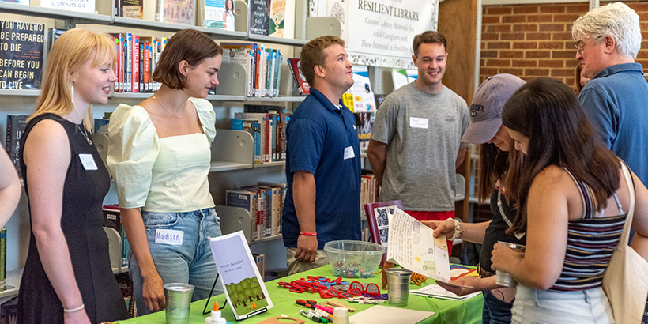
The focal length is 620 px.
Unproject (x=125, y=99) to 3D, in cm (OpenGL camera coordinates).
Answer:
(-106, 33, -327)

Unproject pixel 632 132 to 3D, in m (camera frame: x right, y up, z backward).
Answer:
(1.15, 0.11, -2.29)

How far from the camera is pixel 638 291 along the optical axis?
1.45 metres

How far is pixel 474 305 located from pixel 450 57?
3.25 m

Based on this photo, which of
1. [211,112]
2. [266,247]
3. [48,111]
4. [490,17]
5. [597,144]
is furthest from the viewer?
[490,17]

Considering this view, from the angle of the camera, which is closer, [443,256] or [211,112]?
[443,256]

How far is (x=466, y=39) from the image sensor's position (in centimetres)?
504

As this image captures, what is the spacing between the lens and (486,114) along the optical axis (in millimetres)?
1853

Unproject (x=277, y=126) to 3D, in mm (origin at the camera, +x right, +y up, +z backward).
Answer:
(-279, 212, -3709)

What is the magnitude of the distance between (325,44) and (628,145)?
1.40m

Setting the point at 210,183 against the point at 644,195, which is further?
the point at 210,183

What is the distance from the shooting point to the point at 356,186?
2.92 meters

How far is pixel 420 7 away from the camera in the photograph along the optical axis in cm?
503

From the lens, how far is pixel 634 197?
1463 millimetres

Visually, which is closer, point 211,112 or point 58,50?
point 58,50

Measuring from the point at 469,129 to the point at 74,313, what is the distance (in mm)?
1319

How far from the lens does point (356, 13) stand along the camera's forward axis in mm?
4488

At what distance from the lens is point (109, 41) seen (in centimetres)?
203

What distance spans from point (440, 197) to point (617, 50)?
4.84ft

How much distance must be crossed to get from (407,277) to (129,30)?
2.14m

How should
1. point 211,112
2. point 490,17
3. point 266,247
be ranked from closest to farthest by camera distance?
point 211,112
point 266,247
point 490,17

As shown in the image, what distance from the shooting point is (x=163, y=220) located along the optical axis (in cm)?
221

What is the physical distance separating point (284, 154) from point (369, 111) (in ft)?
3.07
